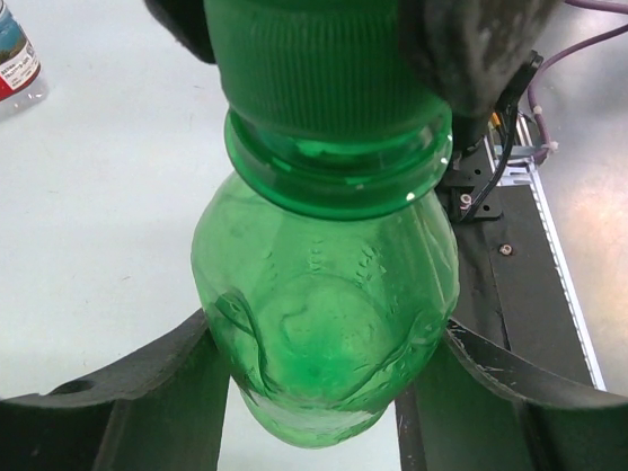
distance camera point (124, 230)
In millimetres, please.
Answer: Around 383 mm.
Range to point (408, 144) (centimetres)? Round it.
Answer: Around 7 cm.
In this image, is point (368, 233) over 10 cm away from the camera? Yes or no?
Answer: No.
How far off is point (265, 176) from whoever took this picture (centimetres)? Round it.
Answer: Around 7 cm.
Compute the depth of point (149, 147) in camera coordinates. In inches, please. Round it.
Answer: Around 17 in.
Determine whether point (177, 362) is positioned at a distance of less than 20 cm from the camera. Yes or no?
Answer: Yes.
